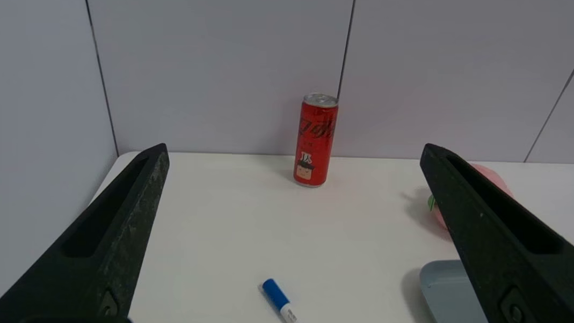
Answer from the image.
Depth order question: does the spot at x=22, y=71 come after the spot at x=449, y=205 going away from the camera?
yes
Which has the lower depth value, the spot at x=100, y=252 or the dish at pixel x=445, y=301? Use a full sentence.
Out of the spot at x=100, y=252 and the dish at pixel x=445, y=301, closest to the camera is the spot at x=100, y=252.
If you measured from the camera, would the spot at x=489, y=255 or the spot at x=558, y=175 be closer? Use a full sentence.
The spot at x=489, y=255 and the spot at x=558, y=175 differ in depth, and the closer of them is the spot at x=489, y=255.
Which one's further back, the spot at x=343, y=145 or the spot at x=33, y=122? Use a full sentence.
Depth comparison of the spot at x=343, y=145 and the spot at x=33, y=122: the farther is the spot at x=343, y=145.
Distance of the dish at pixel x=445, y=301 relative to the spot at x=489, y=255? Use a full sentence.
From the spot at x=489, y=255 to the dish at pixel x=445, y=301 it is 37.6 cm.
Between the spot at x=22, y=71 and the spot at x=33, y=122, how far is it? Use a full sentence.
distance from the spot at x=33, y=122 to the spot at x=22, y=71 is roughly 5.8 cm
